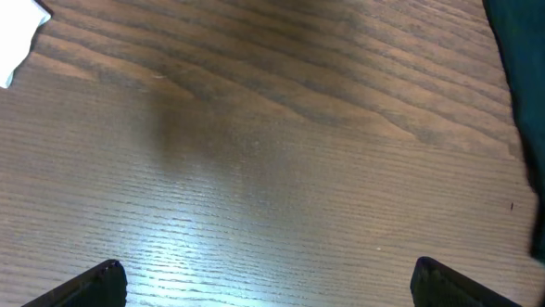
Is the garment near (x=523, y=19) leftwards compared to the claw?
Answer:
Nope.
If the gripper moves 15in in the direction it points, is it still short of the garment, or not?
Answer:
Nope.
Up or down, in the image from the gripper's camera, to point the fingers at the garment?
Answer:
Up.
